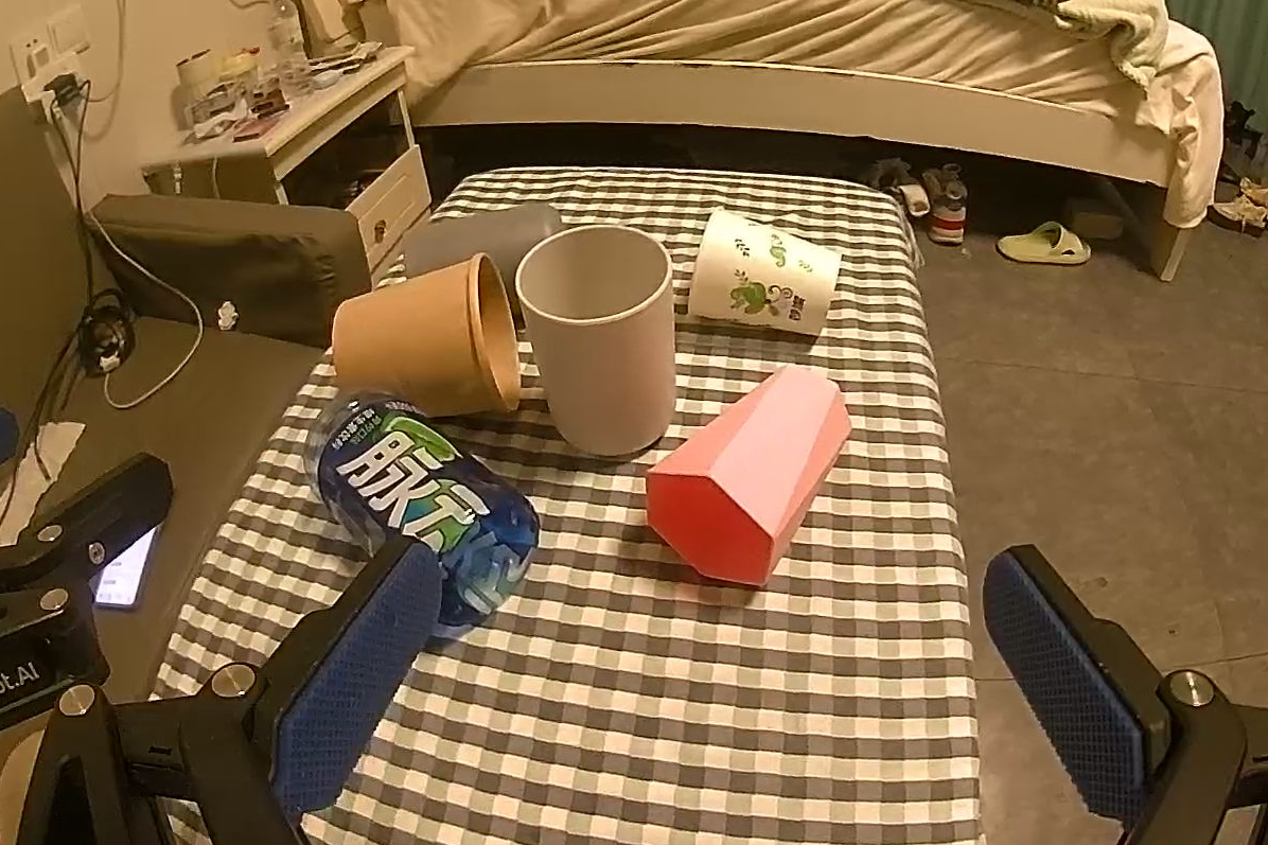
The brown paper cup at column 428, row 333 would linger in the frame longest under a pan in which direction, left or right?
left

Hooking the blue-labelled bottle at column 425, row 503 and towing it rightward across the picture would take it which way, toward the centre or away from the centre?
toward the centre

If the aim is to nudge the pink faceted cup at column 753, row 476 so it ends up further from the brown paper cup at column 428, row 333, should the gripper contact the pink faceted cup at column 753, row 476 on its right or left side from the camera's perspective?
left

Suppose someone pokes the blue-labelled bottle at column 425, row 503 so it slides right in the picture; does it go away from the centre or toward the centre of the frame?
toward the centre

